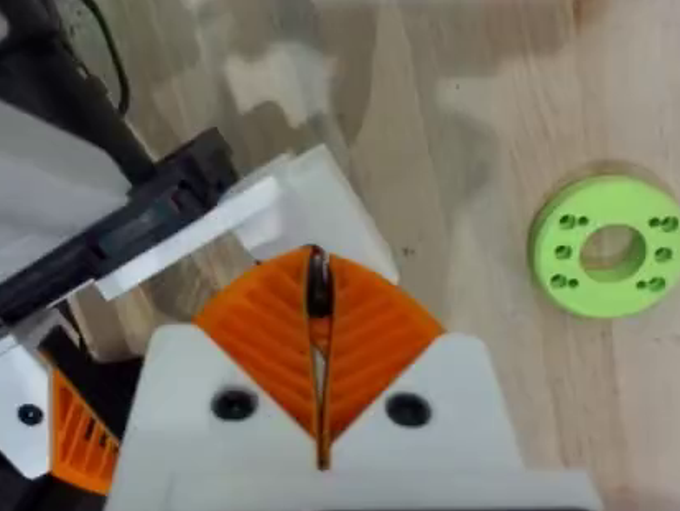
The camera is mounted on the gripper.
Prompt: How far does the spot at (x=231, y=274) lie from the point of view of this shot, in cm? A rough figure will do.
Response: 41cm.

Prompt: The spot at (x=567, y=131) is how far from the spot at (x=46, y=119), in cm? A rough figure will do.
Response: 29cm.

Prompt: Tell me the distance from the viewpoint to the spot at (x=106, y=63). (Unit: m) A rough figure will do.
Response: 0.36m.

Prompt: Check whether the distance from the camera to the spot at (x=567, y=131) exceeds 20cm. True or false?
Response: True.

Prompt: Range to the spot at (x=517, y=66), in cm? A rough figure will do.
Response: 35cm.

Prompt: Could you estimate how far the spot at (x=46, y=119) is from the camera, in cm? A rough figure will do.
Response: 18cm.

